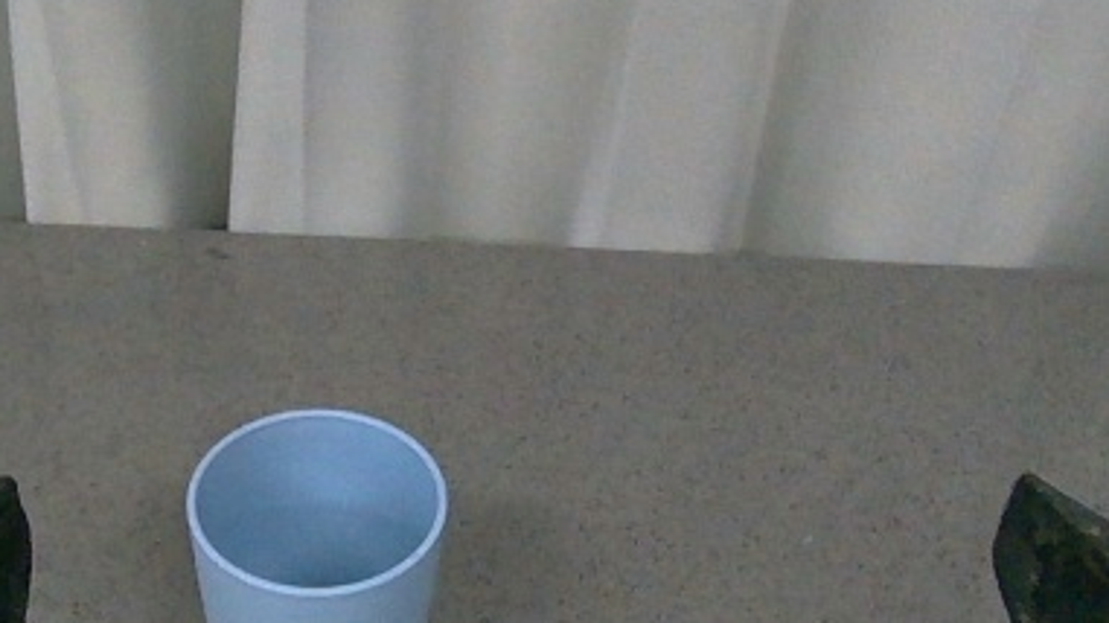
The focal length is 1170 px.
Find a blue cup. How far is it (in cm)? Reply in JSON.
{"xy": [312, 505], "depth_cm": 40.1}
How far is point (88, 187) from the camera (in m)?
0.693
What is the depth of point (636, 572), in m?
0.468
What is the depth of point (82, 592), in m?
0.452
